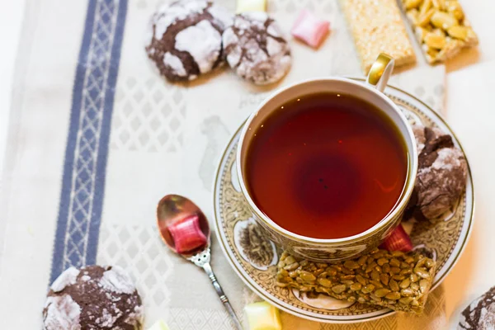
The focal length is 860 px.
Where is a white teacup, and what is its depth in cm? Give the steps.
Position in the image: (369, 96)
Opposite edges: (314, 260), (382, 54)
Span in pixels = √((382 - 314)² + (260 - 54)²) = 217 px
Real span ≈ 11.4 cm
Distance = focal length · real span / span in pixels = 860 · 11.4 / 217 = 45.2 cm
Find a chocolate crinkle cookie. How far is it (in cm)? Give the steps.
Position in the image: (436, 174)
Opposite edges: (432, 219), (440, 129)
Span in pixels = √((440 - 432)² + (219 - 129)²) = 90 px
Real span ≈ 5.0 cm
Distance = focal length · real span / span in pixels = 860 · 5.0 / 90 = 47.8 cm
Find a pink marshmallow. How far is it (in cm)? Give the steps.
Position in the image: (310, 28)
Opposite edges: (295, 21), (324, 35)
Span in pixels = √((324 - 295)² + (35 - 21)²) = 32 px
Real span ≈ 2.1 cm
Distance = focal length · real span / span in pixels = 860 · 2.1 / 32 = 56.4 cm
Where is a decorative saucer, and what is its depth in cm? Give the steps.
Position in the image: (266, 252)
Opposite edges: (223, 252), (473, 205)
Span in pixels = √((473 - 223)² + (252 - 205)²) = 254 px
Real span ≈ 14.3 cm
Distance = focal length · real span / span in pixels = 860 · 14.3 / 254 = 48.4 cm
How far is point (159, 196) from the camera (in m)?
0.534
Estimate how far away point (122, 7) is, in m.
0.573
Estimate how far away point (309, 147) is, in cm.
47.7
